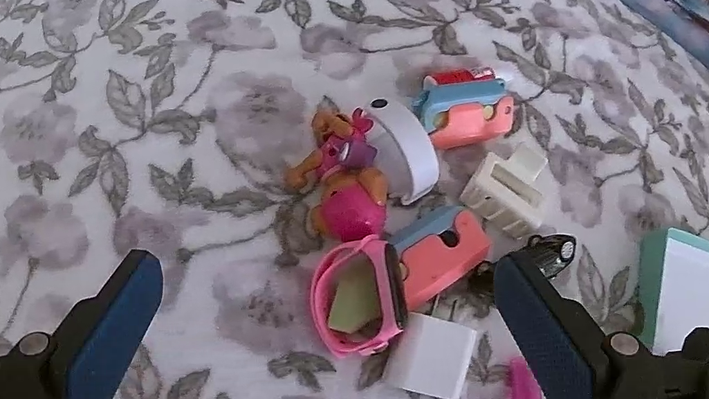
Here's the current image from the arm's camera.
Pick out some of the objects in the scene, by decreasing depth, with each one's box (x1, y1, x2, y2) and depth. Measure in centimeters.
white plastic block: [461, 144, 546, 238], 23.5 cm
white curved plastic object: [367, 98, 439, 205], 22.5 cm
black toy car: [468, 233, 577, 294], 21.8 cm
pink smartwatch: [310, 234, 407, 357], 19.9 cm

